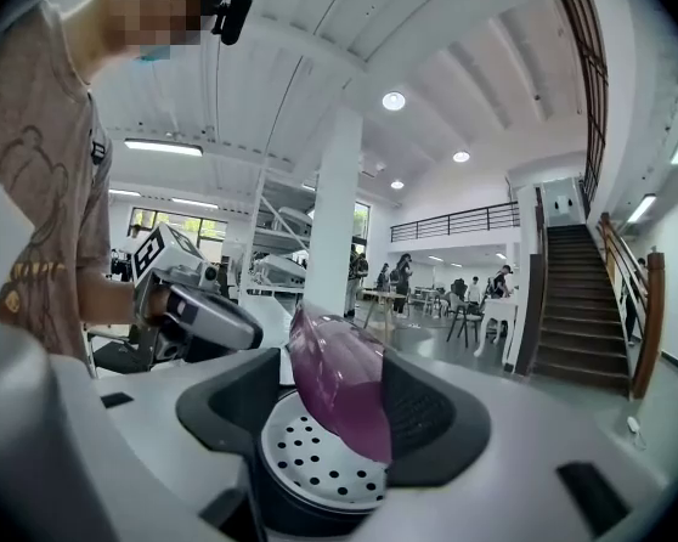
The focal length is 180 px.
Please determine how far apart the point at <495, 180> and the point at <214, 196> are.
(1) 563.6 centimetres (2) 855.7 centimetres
(2) 855.7 centimetres
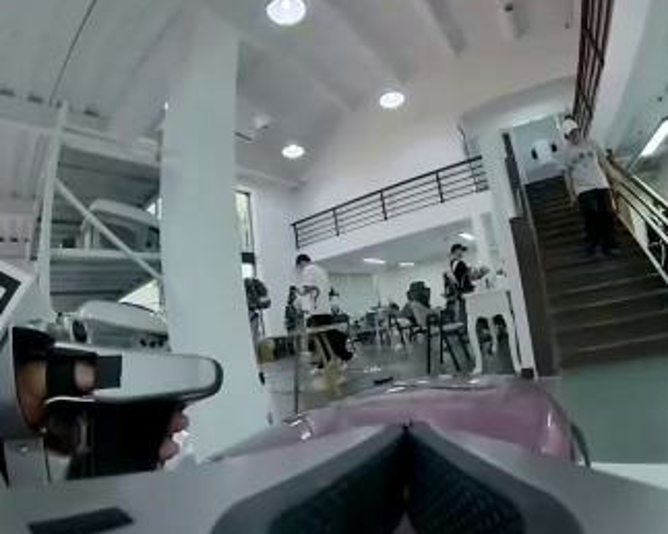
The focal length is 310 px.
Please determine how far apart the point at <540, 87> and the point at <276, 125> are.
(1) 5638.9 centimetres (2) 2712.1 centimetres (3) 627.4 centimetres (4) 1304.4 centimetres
(3) 627.4 centimetres
